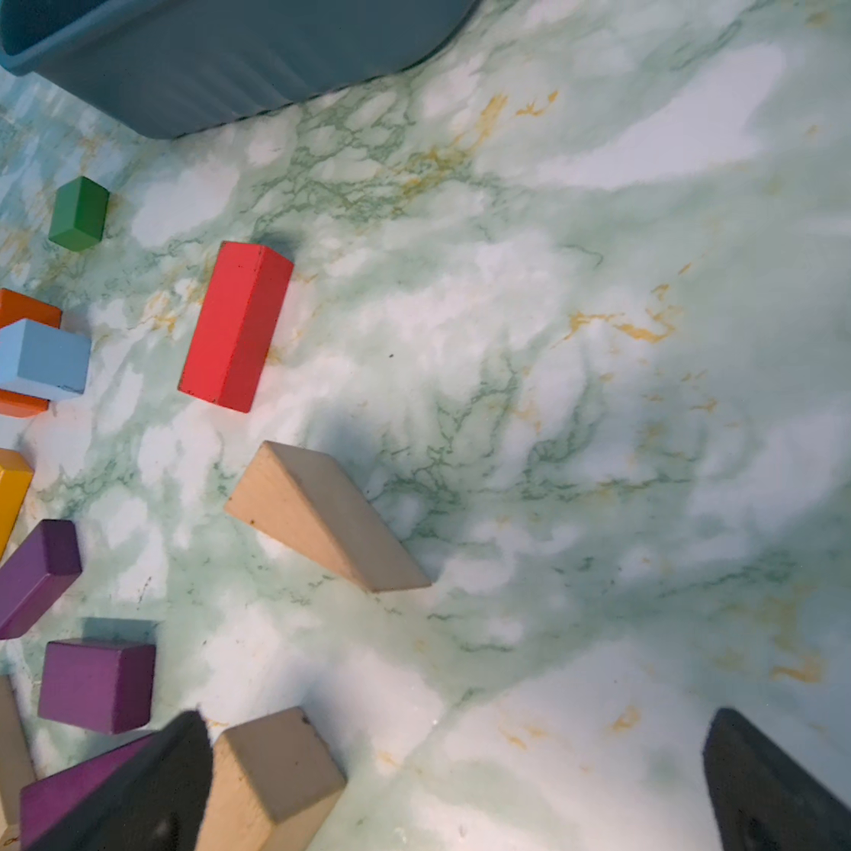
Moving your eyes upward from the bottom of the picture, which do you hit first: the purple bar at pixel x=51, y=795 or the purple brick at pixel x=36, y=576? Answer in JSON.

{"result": "the purple bar"}

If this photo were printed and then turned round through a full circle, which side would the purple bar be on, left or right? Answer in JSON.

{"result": "left"}

